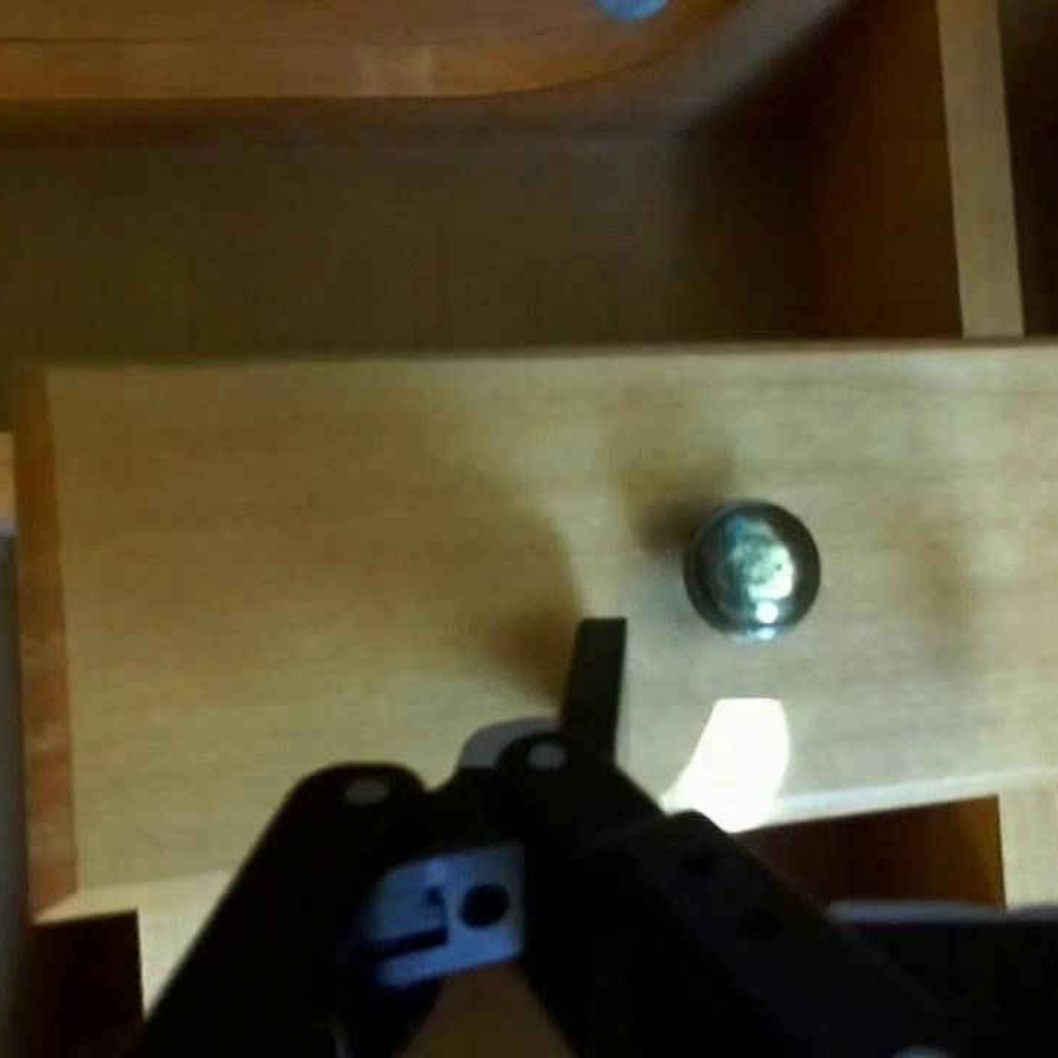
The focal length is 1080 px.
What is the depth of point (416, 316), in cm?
41.0
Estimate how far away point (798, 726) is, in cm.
18.2
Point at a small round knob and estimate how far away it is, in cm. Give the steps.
Position in the image: (754, 563)
Opposite edges: (753, 501), (753, 638)
Apparent size = 638 - 501 = 137 px
Physical size ≈ 2.2 cm
Distance = focal length · physical size / apparent size = 1080 · 2.2 / 137 = 17.3 cm
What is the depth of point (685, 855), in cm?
9.4
